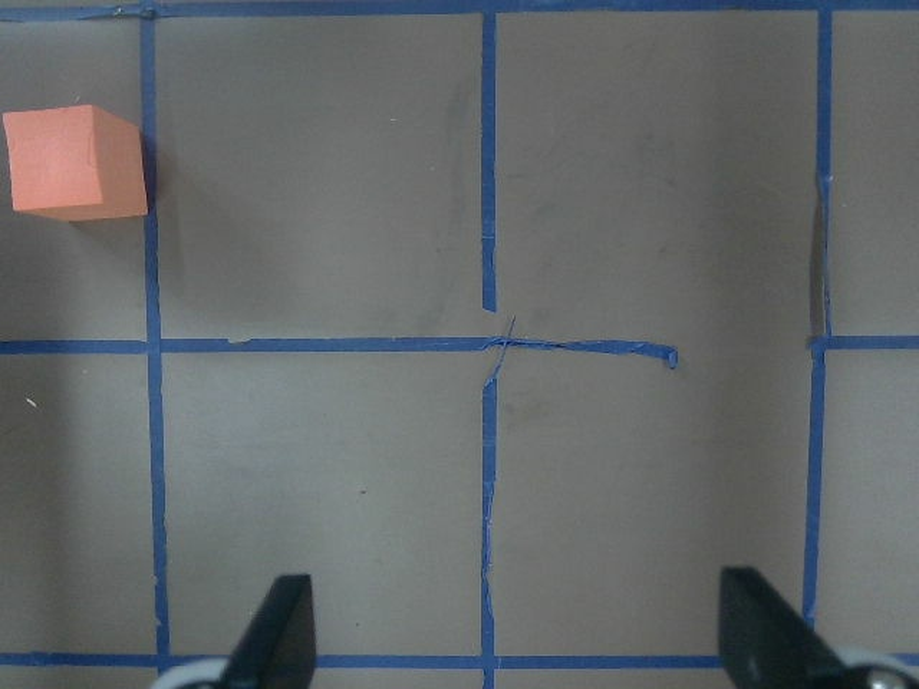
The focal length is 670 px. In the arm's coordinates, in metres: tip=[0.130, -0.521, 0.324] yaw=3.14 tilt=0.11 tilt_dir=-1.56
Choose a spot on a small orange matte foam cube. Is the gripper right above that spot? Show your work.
Small orange matte foam cube: pixel (75, 157)
Going straight down, the gripper lands at: (484, 426)
Gap right in the picture ≈ -0.255 m
Gap up in the picture ≈ 0.185 m
Picture right, in the arm's axes = (cos(yaw), sin(yaw)) = (cos(3.14), sin(3.14)) = (-1.000, 0.002)
Picture up, in the arm's axes = (-sin(yaw), cos(yaw)) = (-0.002, -1.000)
Move = gap right × picture right + gap up × picture up = -0.255 × (-1.000, 0.002) + 0.185 × (-0.002, -1.000) = (0.255, -0.186) m
Goal = tip + move = (0.130, -0.521) + (0.255, -0.186) = (0.385, -0.707) m
Distance to move = √(0.255² + (-0.186)²) = 0.316 m
Lined up (within 0.02 m)? 0.316 ≥ 0.02, so no
